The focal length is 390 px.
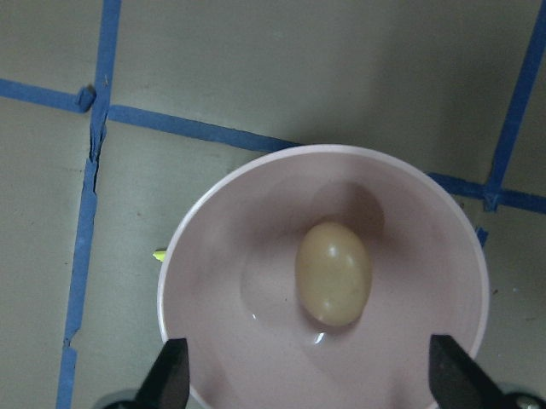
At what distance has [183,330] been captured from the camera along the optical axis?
198mm

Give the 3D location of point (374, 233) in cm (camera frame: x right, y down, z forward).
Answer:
(5.7, 1.7, 23.1)

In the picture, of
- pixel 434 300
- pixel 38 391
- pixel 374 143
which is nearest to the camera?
pixel 434 300

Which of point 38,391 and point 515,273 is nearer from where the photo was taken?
point 515,273

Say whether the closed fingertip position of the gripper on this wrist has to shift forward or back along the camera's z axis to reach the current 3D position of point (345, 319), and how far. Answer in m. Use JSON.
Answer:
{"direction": "forward", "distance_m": 0.054}

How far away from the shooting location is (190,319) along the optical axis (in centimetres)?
20.5

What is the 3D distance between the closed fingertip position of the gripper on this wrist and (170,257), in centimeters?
7.0

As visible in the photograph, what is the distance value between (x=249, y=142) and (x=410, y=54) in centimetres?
10.4

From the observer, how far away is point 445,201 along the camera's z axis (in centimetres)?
16.9

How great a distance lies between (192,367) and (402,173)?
138 millimetres

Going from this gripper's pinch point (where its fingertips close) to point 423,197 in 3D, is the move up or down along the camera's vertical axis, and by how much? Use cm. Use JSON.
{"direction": "up", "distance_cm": 6.1}

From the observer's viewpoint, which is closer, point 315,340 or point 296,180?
point 296,180

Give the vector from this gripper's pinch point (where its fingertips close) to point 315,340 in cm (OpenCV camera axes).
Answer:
(1.2, 2.6, 8.4)

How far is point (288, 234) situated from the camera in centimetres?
23.8

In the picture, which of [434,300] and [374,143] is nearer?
[434,300]

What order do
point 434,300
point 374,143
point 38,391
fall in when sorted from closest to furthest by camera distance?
point 434,300, point 374,143, point 38,391

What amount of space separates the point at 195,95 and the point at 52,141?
0.298ft

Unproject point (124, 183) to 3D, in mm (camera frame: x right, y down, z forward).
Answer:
(-93, -12, 240)

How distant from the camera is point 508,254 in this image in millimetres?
245

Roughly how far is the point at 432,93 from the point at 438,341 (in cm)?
14.7

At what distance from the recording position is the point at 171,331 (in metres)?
0.19

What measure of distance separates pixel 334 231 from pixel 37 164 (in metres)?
0.18

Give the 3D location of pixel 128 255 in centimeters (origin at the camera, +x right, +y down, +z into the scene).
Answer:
(-9.4, 3.3, 24.9)

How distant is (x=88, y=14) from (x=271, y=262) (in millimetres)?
177

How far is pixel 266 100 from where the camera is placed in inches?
9.01

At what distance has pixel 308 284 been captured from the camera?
218 millimetres

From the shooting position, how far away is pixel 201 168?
0.24 metres
